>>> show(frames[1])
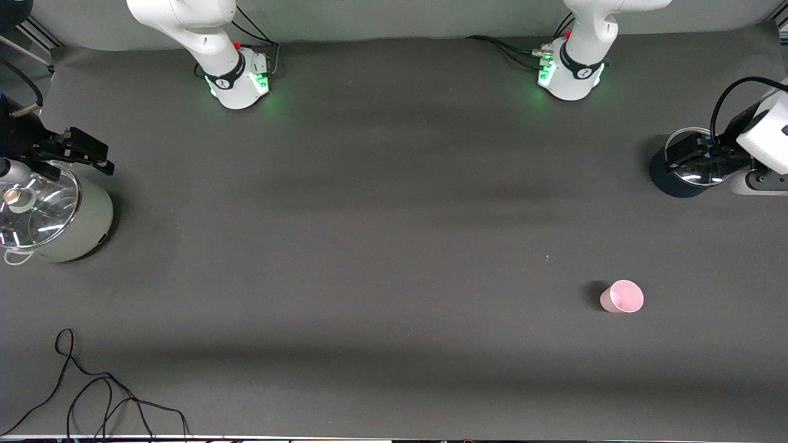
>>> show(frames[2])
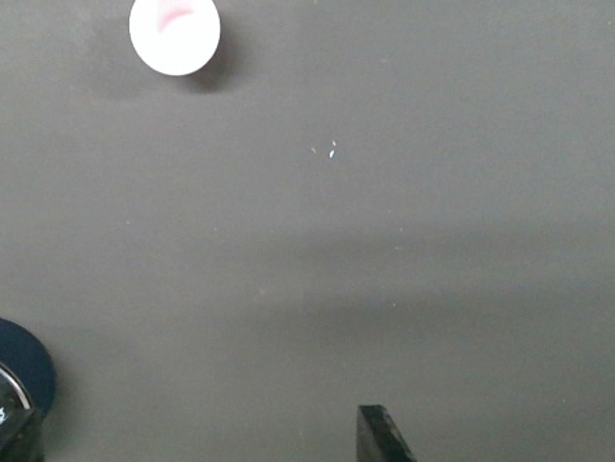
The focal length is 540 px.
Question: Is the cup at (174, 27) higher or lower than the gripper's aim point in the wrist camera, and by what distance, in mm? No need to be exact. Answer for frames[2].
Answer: up 233

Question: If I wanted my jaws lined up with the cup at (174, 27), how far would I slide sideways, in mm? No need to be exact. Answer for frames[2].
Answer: left 49

